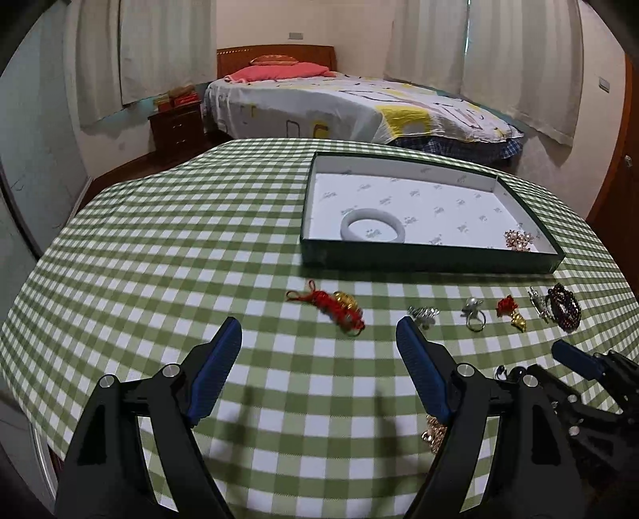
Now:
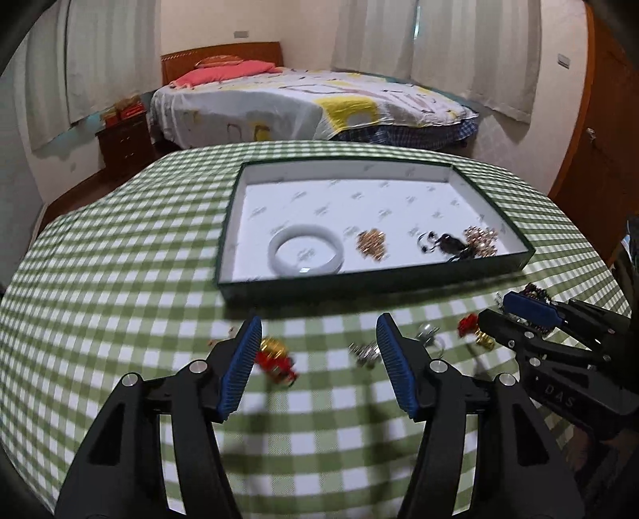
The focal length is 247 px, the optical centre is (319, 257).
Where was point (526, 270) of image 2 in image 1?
[556, 275]
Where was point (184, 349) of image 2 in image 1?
[258, 298]
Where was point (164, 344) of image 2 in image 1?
[238, 293]
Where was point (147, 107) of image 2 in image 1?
[201, 97]
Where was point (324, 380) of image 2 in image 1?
[386, 333]
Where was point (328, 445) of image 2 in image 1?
[386, 390]
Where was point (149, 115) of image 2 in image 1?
[202, 105]
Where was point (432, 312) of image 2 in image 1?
[476, 292]
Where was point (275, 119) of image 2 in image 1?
[335, 120]
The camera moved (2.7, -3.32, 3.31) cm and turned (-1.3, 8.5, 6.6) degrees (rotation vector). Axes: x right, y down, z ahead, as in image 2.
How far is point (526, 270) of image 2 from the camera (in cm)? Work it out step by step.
Same point in image 1: (556, 275)
Lens distortion: too large to triangulate
Estimated depth ≈ 23.0 cm
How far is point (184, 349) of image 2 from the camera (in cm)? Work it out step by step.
Same point in image 1: (258, 298)
Lens distortion: too large to triangulate
Estimated depth ≈ 15.7 cm
